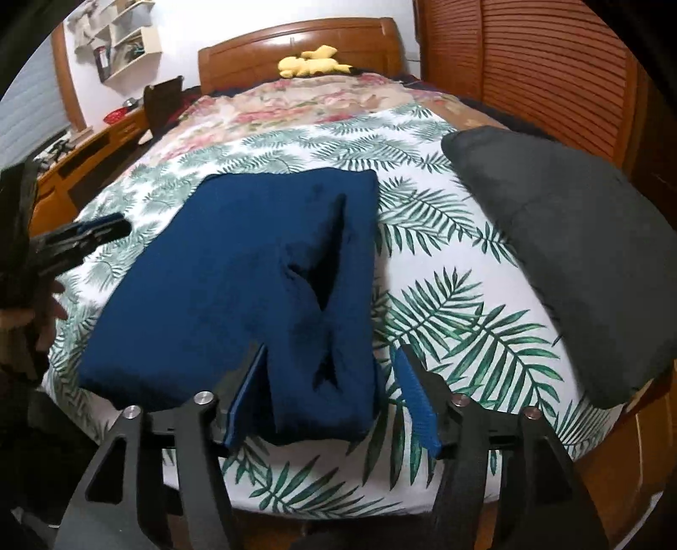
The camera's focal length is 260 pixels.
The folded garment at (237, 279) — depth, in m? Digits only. 0.189
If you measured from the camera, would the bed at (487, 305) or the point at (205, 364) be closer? point at (205, 364)
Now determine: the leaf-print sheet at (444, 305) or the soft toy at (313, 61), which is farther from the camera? soft toy
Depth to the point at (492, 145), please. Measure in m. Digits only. 0.237
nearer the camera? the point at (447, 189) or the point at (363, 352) point at (363, 352)
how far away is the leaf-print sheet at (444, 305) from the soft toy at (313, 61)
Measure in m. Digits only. 1.788
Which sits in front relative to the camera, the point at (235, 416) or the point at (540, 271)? point at (235, 416)
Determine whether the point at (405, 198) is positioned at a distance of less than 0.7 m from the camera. Yep.
